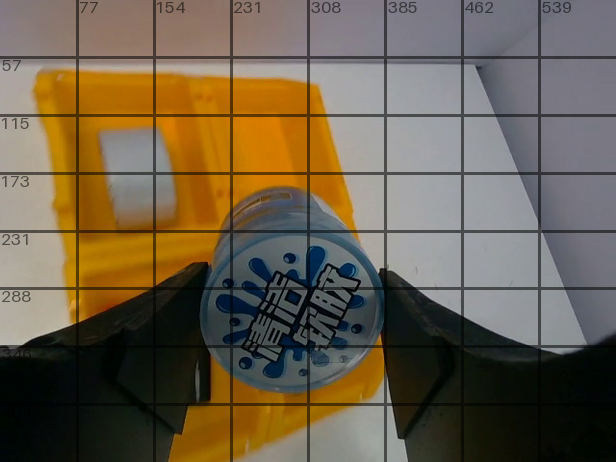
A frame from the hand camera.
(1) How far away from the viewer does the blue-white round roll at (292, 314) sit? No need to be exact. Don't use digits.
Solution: twelve centimetres
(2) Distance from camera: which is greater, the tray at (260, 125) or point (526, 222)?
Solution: point (526, 222)
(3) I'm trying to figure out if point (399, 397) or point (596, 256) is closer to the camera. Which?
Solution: point (399, 397)
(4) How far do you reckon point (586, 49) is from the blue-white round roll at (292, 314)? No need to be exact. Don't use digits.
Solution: sixty-six centimetres
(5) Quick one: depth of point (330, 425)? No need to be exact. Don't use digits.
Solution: thirty-eight centimetres
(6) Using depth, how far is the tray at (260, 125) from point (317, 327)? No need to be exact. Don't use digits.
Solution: thirty-five centimetres
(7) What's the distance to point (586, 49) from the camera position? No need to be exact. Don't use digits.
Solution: fifty-five centimetres
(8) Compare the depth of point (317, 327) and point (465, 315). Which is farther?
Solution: point (465, 315)
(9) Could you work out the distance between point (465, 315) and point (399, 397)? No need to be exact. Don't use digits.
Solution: forty-three centimetres
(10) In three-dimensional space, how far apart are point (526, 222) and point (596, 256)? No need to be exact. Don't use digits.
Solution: twelve centimetres
